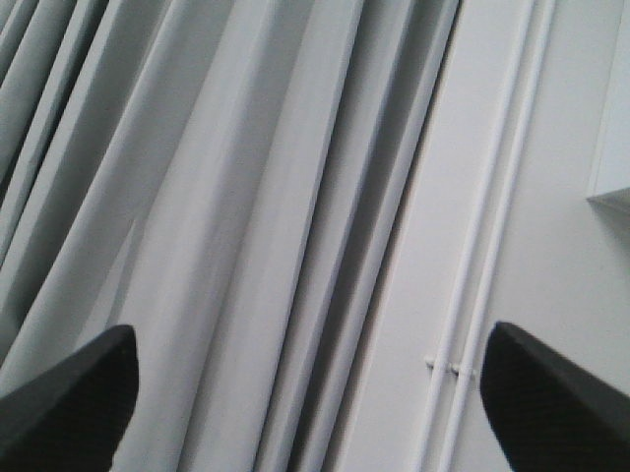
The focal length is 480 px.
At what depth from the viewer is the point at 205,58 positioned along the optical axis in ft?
2.74

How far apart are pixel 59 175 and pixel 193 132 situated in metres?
0.21

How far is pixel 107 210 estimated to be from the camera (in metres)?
0.76

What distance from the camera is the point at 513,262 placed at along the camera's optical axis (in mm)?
859

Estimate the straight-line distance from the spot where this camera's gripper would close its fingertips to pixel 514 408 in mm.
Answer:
44

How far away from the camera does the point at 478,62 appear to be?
0.90 metres

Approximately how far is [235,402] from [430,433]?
0.33 m

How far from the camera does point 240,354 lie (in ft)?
2.56

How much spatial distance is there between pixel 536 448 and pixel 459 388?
30.79 inches

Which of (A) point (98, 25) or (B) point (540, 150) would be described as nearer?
(A) point (98, 25)

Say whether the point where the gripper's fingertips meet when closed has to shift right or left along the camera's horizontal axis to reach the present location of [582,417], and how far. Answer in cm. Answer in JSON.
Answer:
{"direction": "right", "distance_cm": 4.2}

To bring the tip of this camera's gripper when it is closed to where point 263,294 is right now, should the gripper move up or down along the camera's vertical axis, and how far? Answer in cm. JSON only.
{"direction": "down", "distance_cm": 8.2}

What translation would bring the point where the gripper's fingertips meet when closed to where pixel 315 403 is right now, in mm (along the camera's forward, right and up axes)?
(687, -5, -265)

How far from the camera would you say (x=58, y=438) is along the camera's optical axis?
0.264ft

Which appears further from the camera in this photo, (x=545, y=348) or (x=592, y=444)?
(x=545, y=348)

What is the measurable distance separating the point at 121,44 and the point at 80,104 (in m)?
0.13

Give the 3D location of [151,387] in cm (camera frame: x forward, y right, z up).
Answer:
(73.5, -25.3, -24.6)

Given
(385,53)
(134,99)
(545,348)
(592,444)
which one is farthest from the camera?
(385,53)

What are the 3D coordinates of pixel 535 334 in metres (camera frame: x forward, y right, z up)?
(0.849, 0.379, -0.191)

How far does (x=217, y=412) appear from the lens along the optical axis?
76.7 cm

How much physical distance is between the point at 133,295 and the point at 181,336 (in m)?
0.10

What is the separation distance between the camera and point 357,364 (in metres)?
0.83

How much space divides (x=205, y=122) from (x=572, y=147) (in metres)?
0.66

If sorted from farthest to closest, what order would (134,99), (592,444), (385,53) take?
(385,53) > (134,99) > (592,444)

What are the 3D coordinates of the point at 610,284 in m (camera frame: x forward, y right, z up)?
(0.881, 0.530, -0.107)

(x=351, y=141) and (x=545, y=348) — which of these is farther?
(x=351, y=141)

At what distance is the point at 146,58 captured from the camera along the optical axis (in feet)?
2.67
